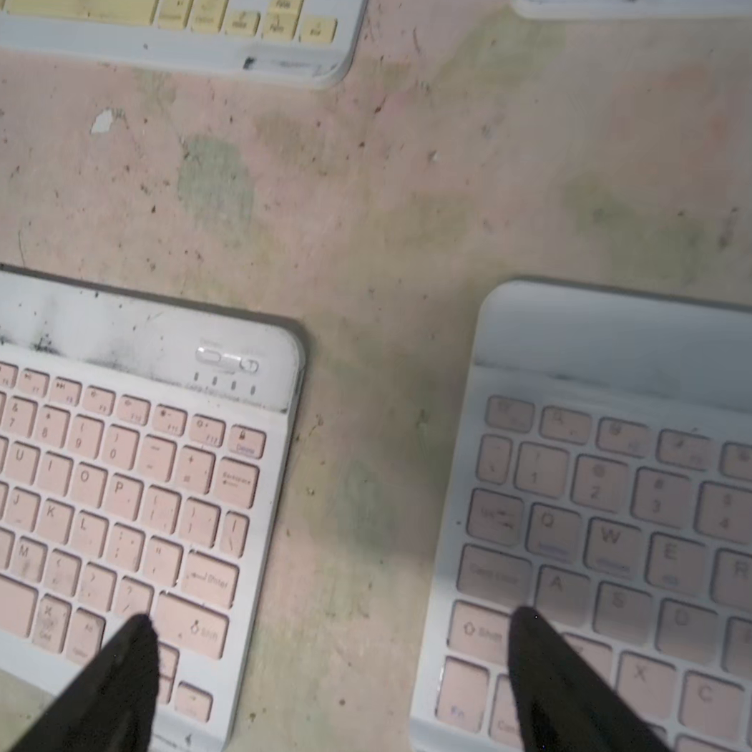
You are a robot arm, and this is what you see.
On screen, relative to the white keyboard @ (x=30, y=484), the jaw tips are lower.
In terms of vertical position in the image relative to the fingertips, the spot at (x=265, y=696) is further down.
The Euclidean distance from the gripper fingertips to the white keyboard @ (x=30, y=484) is 169 mm.
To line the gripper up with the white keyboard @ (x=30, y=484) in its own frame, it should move 126 mm to the left and 52 mm down.
